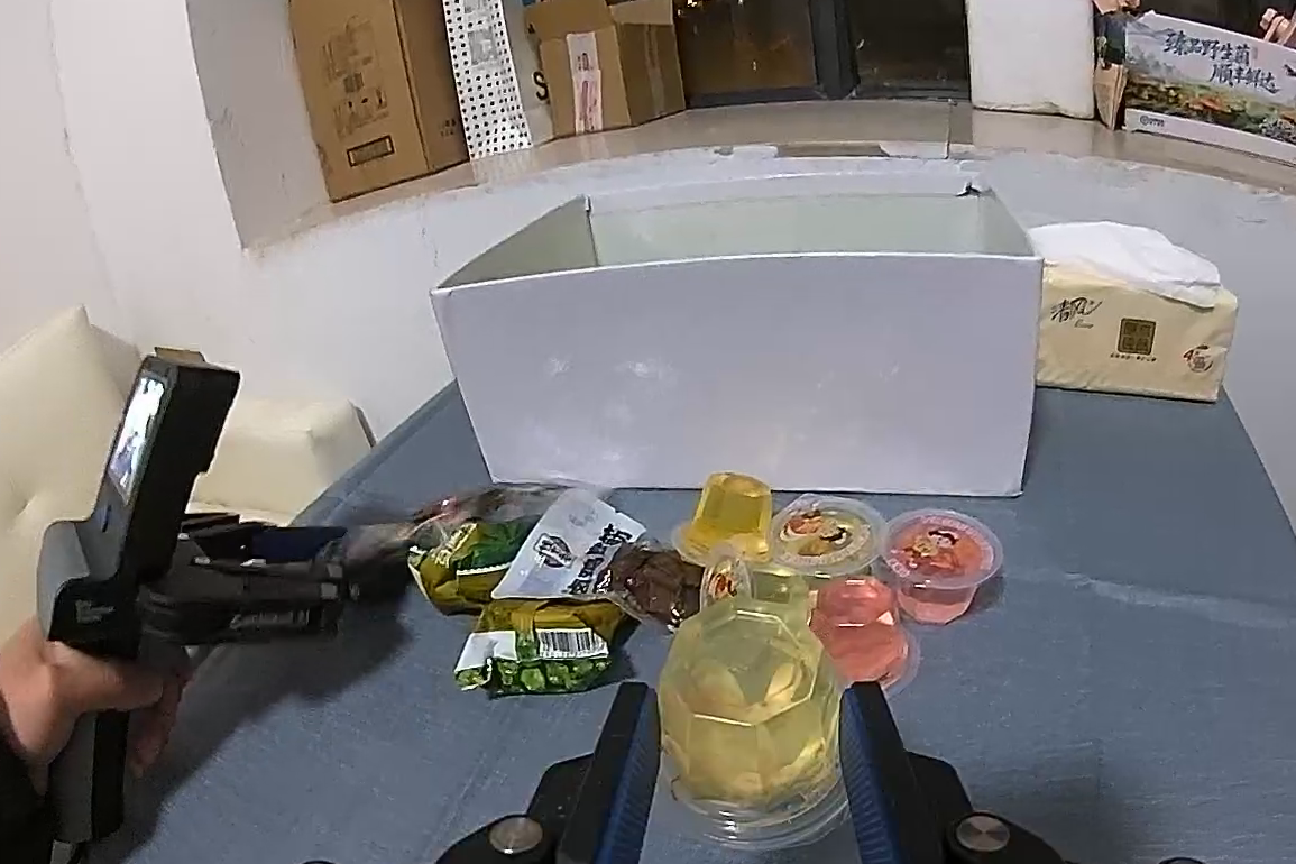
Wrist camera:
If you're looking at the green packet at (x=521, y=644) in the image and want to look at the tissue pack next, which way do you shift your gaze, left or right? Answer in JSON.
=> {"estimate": "right"}
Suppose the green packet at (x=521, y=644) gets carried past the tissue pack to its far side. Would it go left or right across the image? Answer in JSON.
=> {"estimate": "right"}
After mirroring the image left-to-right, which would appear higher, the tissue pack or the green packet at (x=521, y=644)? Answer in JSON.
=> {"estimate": "the tissue pack"}
